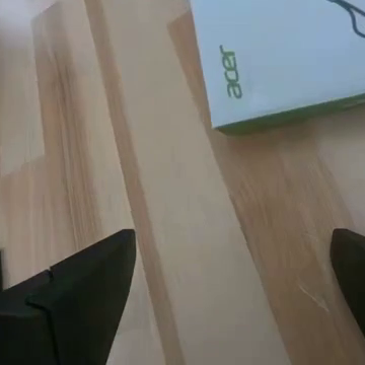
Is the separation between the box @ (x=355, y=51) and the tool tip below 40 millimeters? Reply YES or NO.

NO

